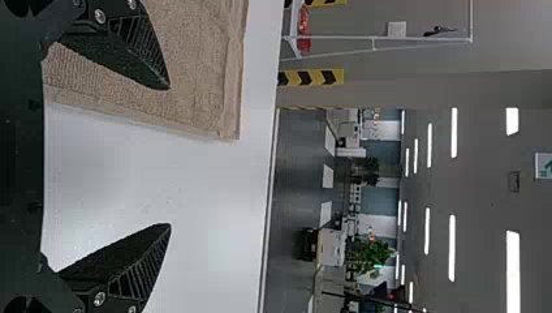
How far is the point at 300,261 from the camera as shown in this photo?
461.1 cm

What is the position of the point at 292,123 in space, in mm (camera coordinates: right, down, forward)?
(167, -440, 3905)

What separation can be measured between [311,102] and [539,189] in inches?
99.04

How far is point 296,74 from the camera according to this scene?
2250 mm

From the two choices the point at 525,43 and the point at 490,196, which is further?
the point at 490,196

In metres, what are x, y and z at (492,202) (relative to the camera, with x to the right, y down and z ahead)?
(2.978, 0.665, 3.922)

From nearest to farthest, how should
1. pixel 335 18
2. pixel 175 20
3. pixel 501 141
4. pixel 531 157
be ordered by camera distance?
pixel 175 20 → pixel 335 18 → pixel 531 157 → pixel 501 141

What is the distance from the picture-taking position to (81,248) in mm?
215

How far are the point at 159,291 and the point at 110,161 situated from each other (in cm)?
15.5

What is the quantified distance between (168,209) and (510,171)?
4.318 meters

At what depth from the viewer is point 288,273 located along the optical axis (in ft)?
13.003

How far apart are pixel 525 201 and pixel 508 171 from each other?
0.531 meters

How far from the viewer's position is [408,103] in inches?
101.08

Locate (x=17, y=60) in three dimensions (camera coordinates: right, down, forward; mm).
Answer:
(-85, -31, 91)

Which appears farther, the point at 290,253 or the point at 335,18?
the point at 290,253

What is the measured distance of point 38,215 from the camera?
0.306 ft

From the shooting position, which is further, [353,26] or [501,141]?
[501,141]

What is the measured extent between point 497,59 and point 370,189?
38.488ft

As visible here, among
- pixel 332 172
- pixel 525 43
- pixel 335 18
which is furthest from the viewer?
pixel 332 172

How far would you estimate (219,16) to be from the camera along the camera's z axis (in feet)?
1.228

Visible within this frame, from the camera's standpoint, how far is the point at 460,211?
5261 millimetres

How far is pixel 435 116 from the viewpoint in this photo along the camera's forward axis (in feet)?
24.268

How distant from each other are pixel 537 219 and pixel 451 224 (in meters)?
2.905
